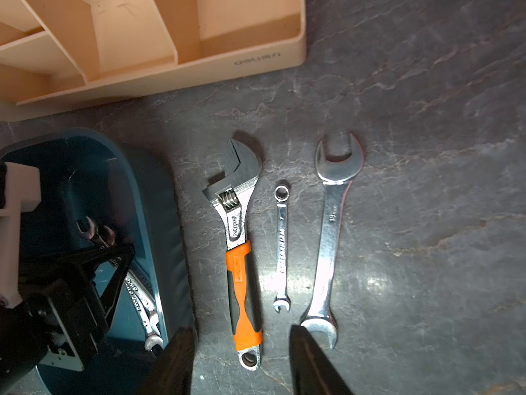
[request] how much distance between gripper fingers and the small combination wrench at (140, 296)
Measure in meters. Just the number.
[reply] 0.207
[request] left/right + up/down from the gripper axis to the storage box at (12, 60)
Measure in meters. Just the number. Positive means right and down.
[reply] -0.189, -0.102
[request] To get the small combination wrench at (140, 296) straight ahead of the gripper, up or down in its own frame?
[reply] down
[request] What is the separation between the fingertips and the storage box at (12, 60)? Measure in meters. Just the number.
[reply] 0.268
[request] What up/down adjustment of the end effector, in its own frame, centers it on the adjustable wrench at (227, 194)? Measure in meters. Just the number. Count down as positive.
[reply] -0.006
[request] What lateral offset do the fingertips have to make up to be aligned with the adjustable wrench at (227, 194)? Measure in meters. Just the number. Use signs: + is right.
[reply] -0.012
